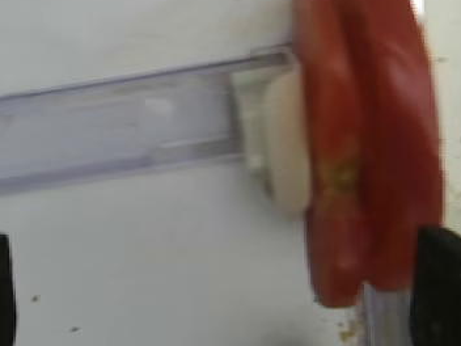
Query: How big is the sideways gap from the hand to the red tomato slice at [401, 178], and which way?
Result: 1.9 inches right
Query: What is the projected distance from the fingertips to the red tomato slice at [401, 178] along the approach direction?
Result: approximately 1.7 inches
